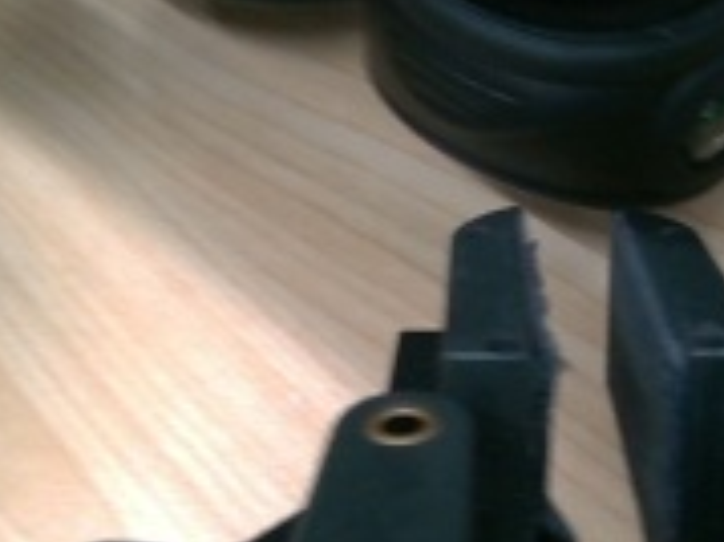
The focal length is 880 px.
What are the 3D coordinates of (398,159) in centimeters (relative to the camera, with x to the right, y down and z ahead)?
(0.7, -2.1, 16.7)

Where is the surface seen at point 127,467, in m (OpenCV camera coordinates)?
(-0.038, 0.032, 0.155)

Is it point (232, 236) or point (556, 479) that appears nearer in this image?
point (556, 479)

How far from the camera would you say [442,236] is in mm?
158

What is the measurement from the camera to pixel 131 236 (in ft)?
0.57

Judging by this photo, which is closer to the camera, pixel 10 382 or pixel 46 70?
pixel 10 382

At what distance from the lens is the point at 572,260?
15.0 cm

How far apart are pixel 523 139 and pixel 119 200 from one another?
0.09 m

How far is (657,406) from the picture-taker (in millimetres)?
77

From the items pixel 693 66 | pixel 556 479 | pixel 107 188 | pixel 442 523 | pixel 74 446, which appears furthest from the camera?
pixel 107 188

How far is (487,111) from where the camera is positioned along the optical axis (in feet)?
0.40

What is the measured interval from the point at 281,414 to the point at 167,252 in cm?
4.0

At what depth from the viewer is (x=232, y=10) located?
19.2 cm

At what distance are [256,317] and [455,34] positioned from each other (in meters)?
0.07

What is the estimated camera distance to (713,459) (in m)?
0.07

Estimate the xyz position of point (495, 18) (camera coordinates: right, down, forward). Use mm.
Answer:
(18, -35, 118)

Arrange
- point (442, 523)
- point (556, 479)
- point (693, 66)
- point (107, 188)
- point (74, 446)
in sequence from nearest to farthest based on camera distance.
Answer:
point (442, 523) → point (693, 66) → point (556, 479) → point (74, 446) → point (107, 188)

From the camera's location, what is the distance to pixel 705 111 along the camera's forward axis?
116 mm

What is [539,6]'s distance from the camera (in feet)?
0.38

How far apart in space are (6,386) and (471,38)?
4.11 inches

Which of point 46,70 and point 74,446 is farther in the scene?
point 46,70

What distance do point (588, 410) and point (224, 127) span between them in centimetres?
9.1
